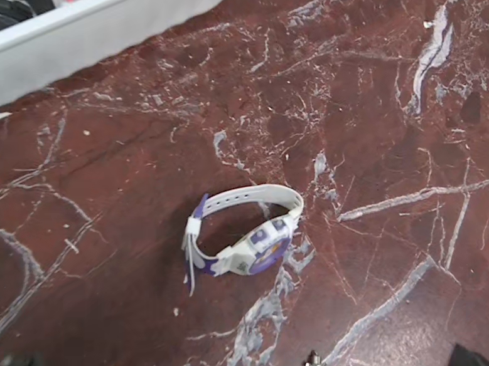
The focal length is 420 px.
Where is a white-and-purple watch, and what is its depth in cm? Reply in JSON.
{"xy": [263, 247], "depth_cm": 20.0}
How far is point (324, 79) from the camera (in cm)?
28.5
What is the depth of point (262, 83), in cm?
27.4
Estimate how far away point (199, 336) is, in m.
0.21
